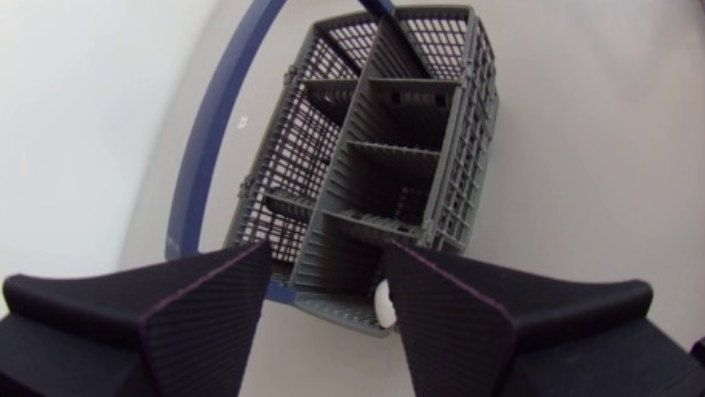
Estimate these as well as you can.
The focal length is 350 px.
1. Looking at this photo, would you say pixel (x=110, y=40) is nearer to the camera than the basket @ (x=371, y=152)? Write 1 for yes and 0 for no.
0
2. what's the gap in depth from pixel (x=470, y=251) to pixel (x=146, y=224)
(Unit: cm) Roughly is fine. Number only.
27
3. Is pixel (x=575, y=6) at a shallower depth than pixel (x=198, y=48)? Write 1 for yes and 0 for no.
1
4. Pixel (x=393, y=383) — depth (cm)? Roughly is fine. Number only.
28
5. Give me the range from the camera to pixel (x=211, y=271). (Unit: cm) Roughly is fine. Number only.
7
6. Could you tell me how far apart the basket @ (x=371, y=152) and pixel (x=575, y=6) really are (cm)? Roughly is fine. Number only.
28
